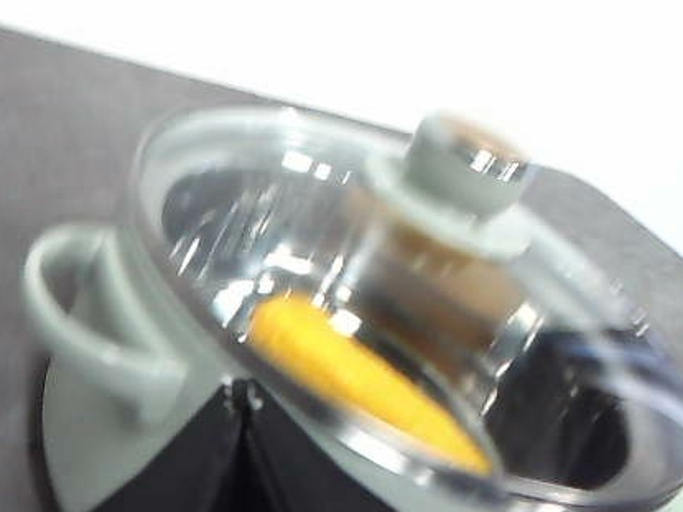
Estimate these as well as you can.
left shift needed to align gripper with the knob?
Answer: No.
Compute the depth of the corn in camera coordinates.
Answer: 329 millimeters.
Does the corn lie on the left-hand or right-hand side of the gripper?
Answer: Right.
To aim straight at the knob, how far up or down in the gripper frame should the gripper travel?
Answer: Up: 7 millimeters.
Determine the axial distance between the fingertips and the knob.
Answer: 145 millimeters.
